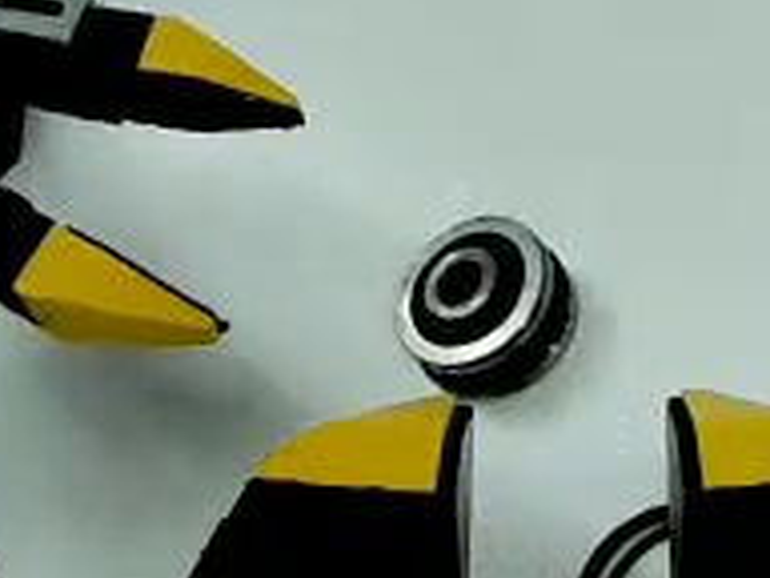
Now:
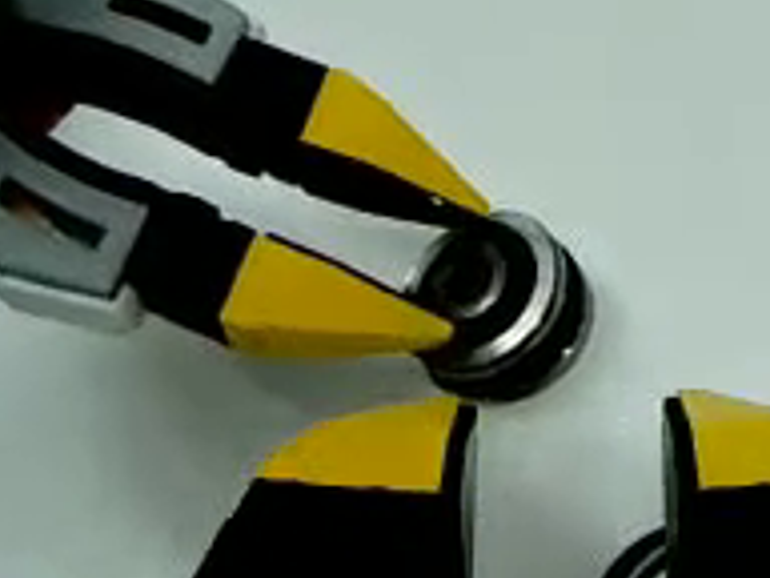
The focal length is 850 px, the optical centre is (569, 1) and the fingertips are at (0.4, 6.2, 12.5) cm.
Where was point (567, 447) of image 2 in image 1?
[561, 445]
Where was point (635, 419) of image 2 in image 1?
[631, 418]
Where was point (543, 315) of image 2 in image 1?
[531, 314]
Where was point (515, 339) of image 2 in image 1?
[503, 337]
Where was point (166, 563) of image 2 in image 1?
[164, 562]
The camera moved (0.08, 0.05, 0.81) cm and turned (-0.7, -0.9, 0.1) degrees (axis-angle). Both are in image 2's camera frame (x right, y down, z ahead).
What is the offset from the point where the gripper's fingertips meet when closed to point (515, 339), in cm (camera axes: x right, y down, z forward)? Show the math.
Same point in image 1: (503, 337)
Lens distortion: large, but it mostly cancels out here
With the camera's turn undone = (503, 337) rotated by (0.7, 0.9, -0.1) degrees = (517, 325)
Shift in y = 325 - 339 = -14 px
Pixels from centre = 325 - 1 = 324 px
Depth = (focal length * move down - pixels from centre * move ahead) / shift = (850 * 0.05 - 324 * 0.81) / (-14) = (42.5 - 262.44) / (-14) = -219.94 / (-14) = 15.7 cm
Right of the camera ≈ -1.1 cm
Down from the camera ≈ 6.6 cm
From the fingertips = (right, down, depth) - fingertips = (-1.1, 6.6, 15.7) - (0.4, 6.2, 12.5) = (-1.5, 0.4, 3.2) cm
Between the fingers? no
